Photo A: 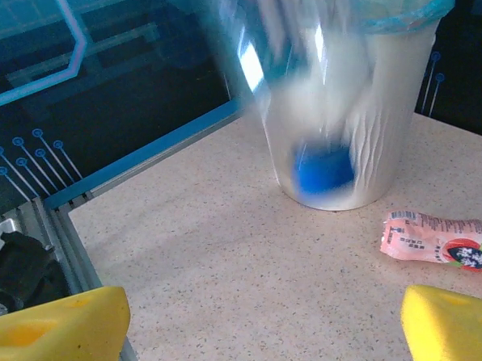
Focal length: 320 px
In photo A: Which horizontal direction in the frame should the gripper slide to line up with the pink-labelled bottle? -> Right
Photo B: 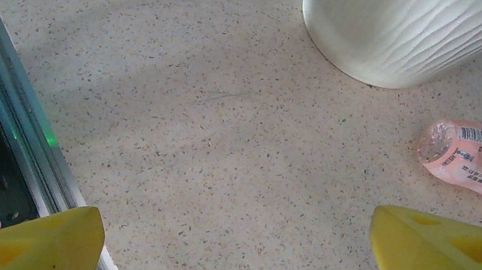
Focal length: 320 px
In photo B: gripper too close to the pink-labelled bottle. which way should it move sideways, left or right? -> Left
